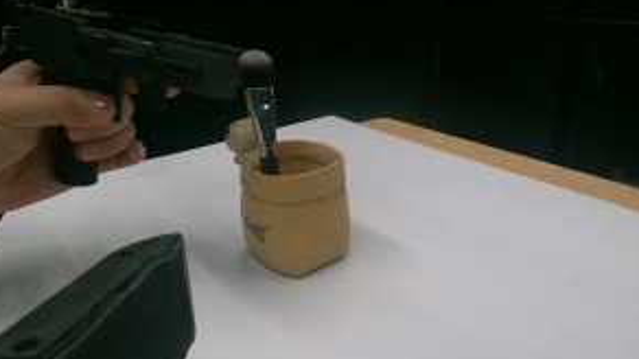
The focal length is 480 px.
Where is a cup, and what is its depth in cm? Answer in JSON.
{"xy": [292, 200], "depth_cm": 30.9}
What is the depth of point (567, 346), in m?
0.27
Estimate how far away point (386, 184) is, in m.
0.48
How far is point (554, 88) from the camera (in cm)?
148.7
